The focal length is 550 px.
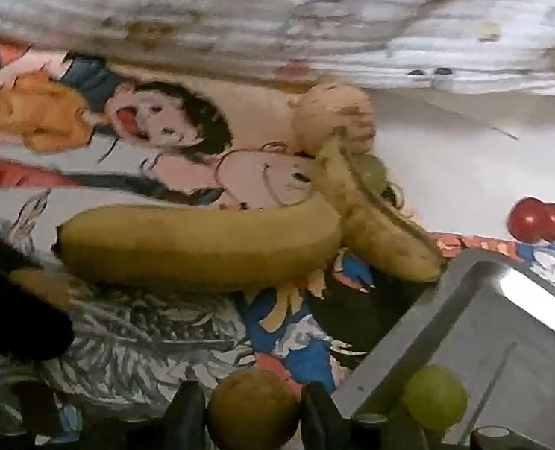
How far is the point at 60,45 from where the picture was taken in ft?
1.072

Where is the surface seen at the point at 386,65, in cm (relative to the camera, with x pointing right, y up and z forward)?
(7.6, 11.2, 37.6)

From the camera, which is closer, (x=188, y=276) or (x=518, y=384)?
(x=188, y=276)

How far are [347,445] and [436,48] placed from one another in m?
0.340

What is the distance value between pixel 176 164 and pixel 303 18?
127 mm

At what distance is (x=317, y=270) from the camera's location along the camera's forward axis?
0.265 meters

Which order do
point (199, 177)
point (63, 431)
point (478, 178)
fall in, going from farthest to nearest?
point (478, 178)
point (199, 177)
point (63, 431)

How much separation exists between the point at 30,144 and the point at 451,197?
27.6cm

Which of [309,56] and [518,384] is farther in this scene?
[309,56]

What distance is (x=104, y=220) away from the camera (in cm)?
19.9

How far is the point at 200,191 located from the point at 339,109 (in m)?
0.099

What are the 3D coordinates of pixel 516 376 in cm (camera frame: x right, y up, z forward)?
(11.9, -7.3, 25.1)

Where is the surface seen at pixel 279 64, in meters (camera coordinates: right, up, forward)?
(0.002, 0.107, 0.361)

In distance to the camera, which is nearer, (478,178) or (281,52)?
(281,52)

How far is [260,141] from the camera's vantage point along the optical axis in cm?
35.1

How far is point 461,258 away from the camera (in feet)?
0.988

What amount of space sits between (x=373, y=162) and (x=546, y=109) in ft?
0.753

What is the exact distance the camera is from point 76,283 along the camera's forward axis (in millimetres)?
207

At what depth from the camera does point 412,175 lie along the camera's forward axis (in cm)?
38.8

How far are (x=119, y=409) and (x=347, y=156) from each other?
185mm

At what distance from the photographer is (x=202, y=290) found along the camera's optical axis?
8.47 inches

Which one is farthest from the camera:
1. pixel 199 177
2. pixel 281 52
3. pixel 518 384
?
pixel 281 52

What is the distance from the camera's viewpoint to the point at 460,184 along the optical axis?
15.83 inches
